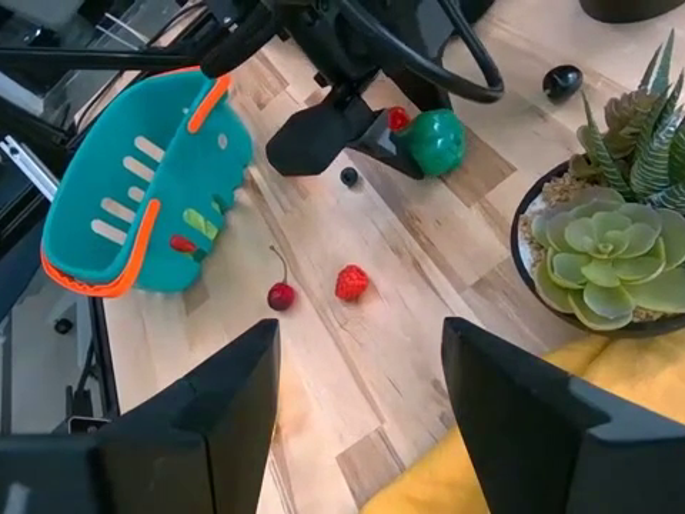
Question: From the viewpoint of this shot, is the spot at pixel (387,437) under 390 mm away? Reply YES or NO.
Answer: YES

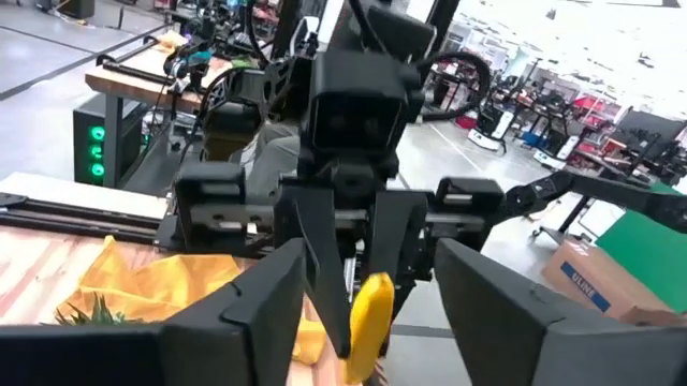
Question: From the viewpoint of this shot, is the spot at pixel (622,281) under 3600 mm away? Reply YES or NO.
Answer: YES

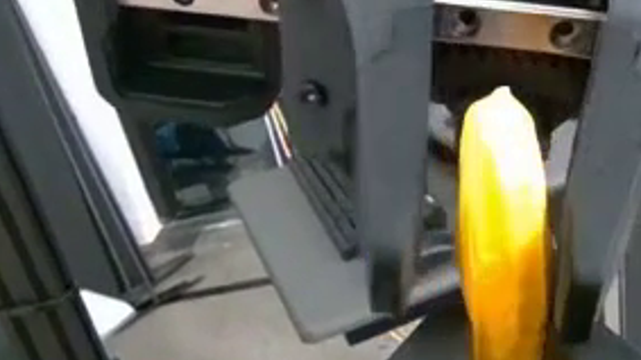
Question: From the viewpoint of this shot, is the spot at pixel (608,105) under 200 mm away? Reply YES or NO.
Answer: YES

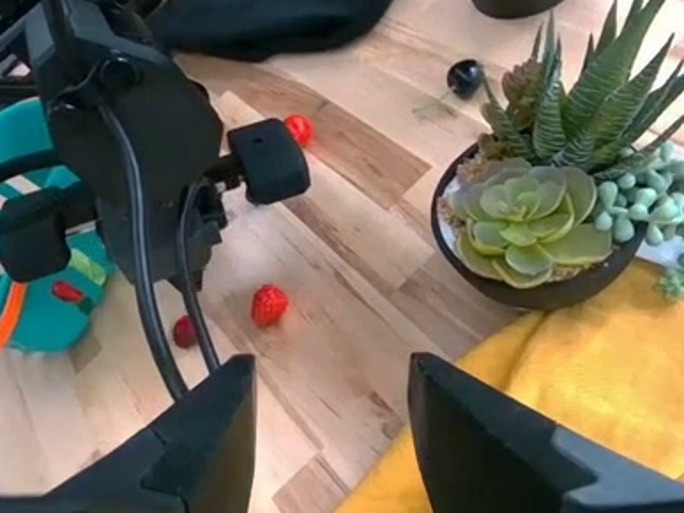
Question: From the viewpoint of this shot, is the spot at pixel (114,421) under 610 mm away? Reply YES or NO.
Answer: YES

